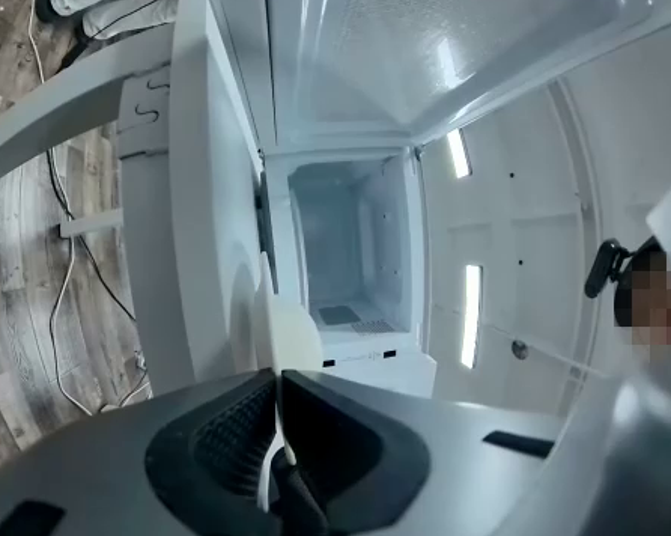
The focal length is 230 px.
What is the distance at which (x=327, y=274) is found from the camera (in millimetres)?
580

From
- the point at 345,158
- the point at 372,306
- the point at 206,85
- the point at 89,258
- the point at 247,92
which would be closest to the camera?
the point at 206,85

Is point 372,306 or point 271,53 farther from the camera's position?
point 372,306

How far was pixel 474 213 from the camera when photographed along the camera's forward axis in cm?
307.2

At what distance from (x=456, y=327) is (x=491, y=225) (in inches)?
62.21

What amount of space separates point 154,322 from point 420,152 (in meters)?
0.388

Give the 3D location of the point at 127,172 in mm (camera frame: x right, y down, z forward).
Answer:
(-127, -60, 96)

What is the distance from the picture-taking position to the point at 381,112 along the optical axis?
21.3 centimetres

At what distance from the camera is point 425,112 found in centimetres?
21.5

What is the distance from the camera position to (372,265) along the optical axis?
1.822ft

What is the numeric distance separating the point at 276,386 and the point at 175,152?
0.126 meters

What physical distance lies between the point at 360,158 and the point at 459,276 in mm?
3684

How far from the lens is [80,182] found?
1.853ft

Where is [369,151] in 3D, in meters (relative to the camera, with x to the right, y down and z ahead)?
(0.054, -0.166, 0.310)

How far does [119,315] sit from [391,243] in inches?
49.29

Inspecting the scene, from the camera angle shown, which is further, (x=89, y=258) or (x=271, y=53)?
(x=89, y=258)

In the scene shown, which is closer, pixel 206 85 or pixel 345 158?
pixel 206 85

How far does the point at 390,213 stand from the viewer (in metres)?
0.427

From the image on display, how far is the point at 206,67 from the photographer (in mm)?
84

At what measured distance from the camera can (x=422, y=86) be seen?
0.165m

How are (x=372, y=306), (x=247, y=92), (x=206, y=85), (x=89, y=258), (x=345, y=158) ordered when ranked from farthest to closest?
(x=89, y=258)
(x=372, y=306)
(x=345, y=158)
(x=247, y=92)
(x=206, y=85)

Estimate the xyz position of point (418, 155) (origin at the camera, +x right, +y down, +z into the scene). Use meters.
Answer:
(0.134, -0.169, 0.330)
